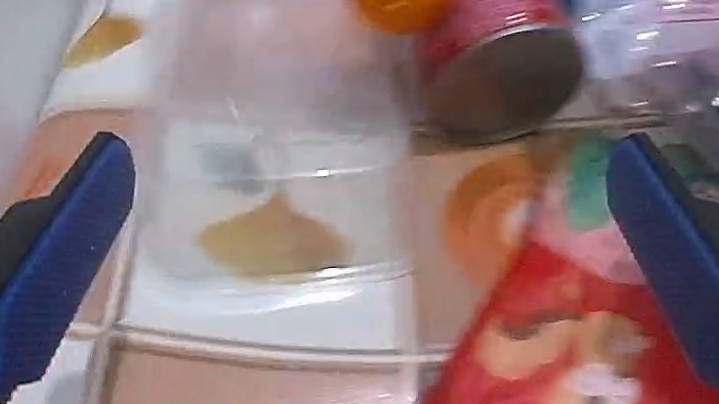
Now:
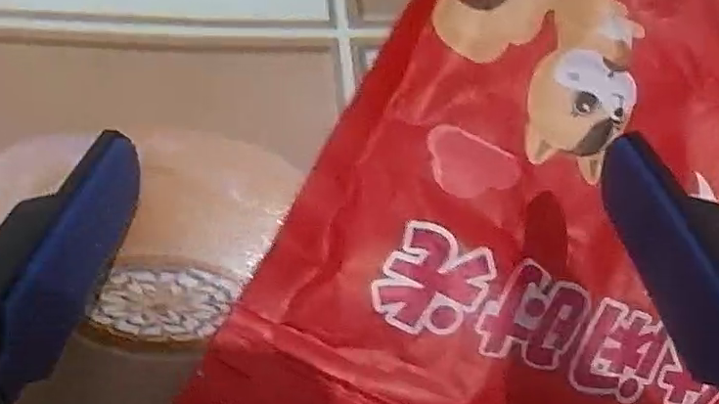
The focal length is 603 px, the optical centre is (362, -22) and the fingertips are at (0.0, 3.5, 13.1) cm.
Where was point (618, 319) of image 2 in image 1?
out of view
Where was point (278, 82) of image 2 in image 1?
[359, 394]
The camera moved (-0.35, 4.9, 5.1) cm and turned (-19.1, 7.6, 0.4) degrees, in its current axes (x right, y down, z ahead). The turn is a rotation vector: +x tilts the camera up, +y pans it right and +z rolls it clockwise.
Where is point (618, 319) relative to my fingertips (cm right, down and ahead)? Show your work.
Match in image 1: out of view, so can't triangulate
Estimated depth ≈ 11.1 cm
Right of the camera ≈ 5.8 cm
Down from the camera ≈ 7.7 cm
Offset = (right, down, depth) - fingertips = (5.8, 7.7, 11.1) - (0.0, 3.5, 13.1) = (5.8, 4.2, -2.0) cm
Between the fingers? no
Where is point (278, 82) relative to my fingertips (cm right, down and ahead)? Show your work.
Match in image 1: (359, 394)
Lens distortion: too large to triangulate
Estimated depth ≈ 13.9 cm
Right of the camera = (x - centre x) * depth / focal length = (278 - 362) * 13.9 / 603 = -1.9 cm
Down from the camera = (y - centre y) * depth / focal length = (82 - (-22)) * 13.9 / 603 = 2.4 cm
Offset = (right, down, depth) - fingertips = (-1.9, 2.4, 13.9) - (0.0, 3.5, 13.1) = (-1.9, -1.1, 0.8) cm
Between the fingers? maybe
